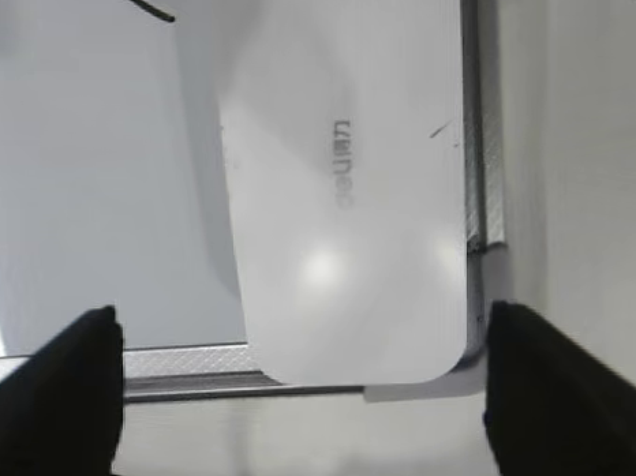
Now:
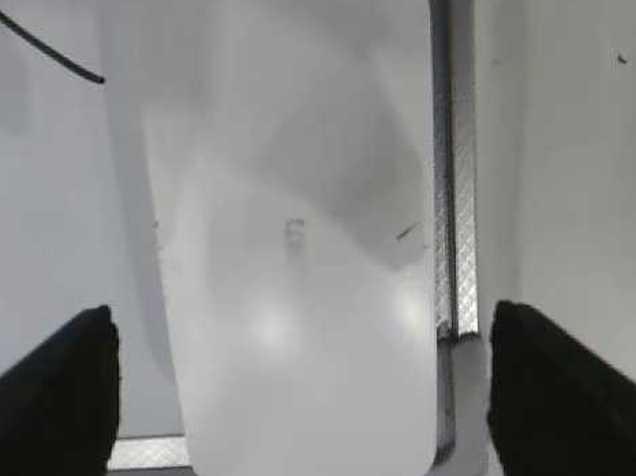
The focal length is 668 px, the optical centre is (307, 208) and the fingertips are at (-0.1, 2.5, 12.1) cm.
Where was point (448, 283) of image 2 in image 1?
[477, 198]
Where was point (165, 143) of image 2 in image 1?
[229, 54]
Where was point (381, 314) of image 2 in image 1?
[416, 215]
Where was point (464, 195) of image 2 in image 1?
[491, 116]
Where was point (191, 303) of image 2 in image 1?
[251, 200]
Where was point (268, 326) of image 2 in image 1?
[317, 229]
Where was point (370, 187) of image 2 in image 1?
[407, 89]
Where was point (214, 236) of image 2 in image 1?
[270, 138]
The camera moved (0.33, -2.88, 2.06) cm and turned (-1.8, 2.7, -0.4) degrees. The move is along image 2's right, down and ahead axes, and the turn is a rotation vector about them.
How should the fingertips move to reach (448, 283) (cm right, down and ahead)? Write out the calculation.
Same point in image 1: (477, 198)
Lens distortion: small
With the camera's turn undone = (477, 198) rotated by (1.8, -2.7, 0.4) degrees = (444, 178)
Shift in y = 178 − 283 = -105 px
Pixels from centre = 178 − 208 = -30 px
Depth = (focal length × move down − pixels from centre × move ahead) ÷ shift = (668 × (-2.88) − (-30) × 2.06) ÷ (-105) = (-1923.84 − (-61.8)) ÷ (-105) = -1862.04 ÷ (-105) = 17.7 cm
Right of the camera = (x − centre x) × depth ÷ focal length = (448 − 307) × 17.7 ÷ 668 = 3.7 cm
Down from the camera = (y − centre y) × depth ÷ focal length = (283 − 208) × 17.7 ÷ 668 = 2.0 cm
From the fingertips = (right, down, depth) − fingertips = (3.7, 2.0, 17.7) − (-0.1, 2.5, 12.1) = (3.8, -0.5, 5.6) cm
Between the fingers? no
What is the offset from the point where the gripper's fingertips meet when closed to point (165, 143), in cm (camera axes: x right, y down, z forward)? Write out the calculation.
Same point in image 1: (229, 54)
Lens distortion: small
With the camera's turn undone = (229, 54) rotated by (1.8, -2.7, 0.4) degrees = (197, 30)
Shift in y = 30 − 143 = -113 px
Pixels from centre = 30 − 208 = -178 px
Depth = (focal length × move down − pixels from centre × move ahead) ÷ shift = (668 × (-2.88) − (-178) × 2.06) ÷ (-113) = (-1923.84 − (-366.68)) ÷ (-113) = -1557.16 ÷ (-113) = 13.8 cm
Right of the camera = (x − centre x) × depth ÷ focal length = (165 − 307) × 13.8 ÷ 668 = -2.9 cm
Down from the camera = (y − centre y) × depth ÷ focal length = (143 − 208) × 13.8 ÷ 668 = -1.3 cm
From the fingertips = (right, down, depth) − fingertips = (-2.9, -1.3, 13.8) − (-0.1, 2.5, 12.1) = (-2.8, -3.8, 1.7) cm
Between the fingers? no
